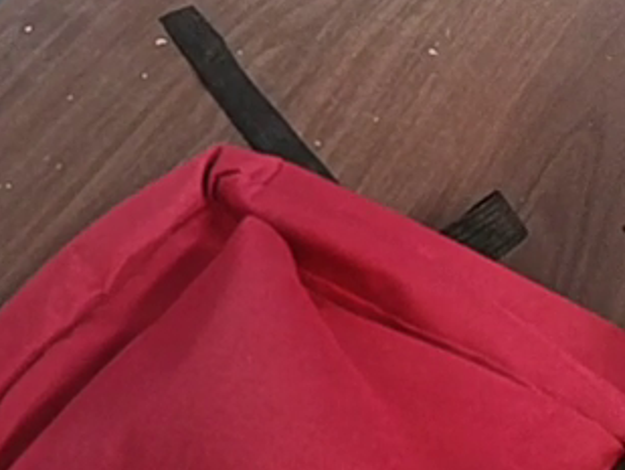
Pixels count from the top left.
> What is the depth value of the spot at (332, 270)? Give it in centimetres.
It's about 23.8 cm away.
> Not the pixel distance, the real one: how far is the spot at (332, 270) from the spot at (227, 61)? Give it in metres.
Around 0.222 m.
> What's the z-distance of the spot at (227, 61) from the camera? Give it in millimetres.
Roughly 414 mm from the viewpoint.
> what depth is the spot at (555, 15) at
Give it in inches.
Somewhere near 17.5 in.
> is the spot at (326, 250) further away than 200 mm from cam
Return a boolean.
true
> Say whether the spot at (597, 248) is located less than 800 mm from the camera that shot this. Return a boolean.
true
